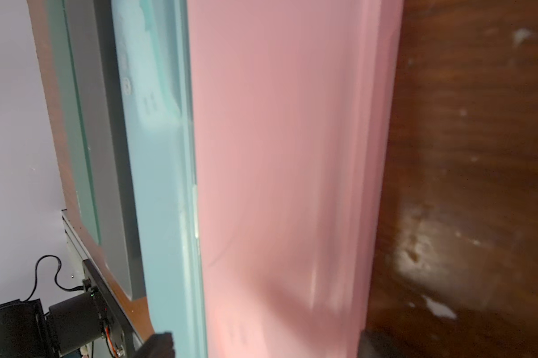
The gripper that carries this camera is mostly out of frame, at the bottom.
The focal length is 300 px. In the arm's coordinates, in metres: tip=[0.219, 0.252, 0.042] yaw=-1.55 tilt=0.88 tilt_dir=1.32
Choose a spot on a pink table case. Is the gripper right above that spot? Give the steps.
Pink table case: at (284, 142)
Going straight down, the gripper lands at: (283, 332)
Offset right in the picture ≈ -0.001 m
Offset up in the picture ≈ 0.061 m
Picture right, in the arm's axes = (cos(yaw), sin(yaw)) = (cos(-1.55), sin(-1.55)) = (0.021, -1.000)
Picture up, in the arm's axes = (-sin(yaw), cos(yaw)) = (1.000, 0.021)
Move = offset right × picture right + offset up × picture up = -0.001 × (0.021, -1.000) + 0.061 × (1.000, 0.021) = (0.061, 0.002) m
Goal = tip + move = (0.219, 0.252) + (0.061, 0.002) = (0.280, 0.254) m
Length of the move = √(0.061² + 0.002²) = 0.061 m
Lined up (within 0.02 m)? 0.061 ≥ 0.02, so no
